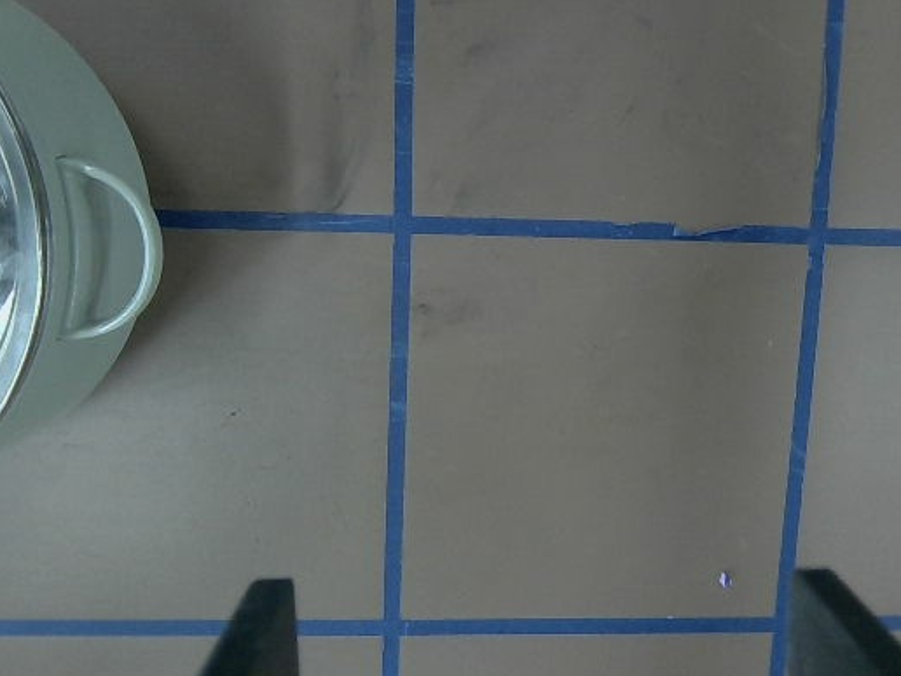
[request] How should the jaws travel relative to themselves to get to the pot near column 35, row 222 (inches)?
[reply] To touch the pot near column 35, row 222, the robot must shift its gripper 7.0 inches to the left, 2.8 inches up and 5.9 inches forward.
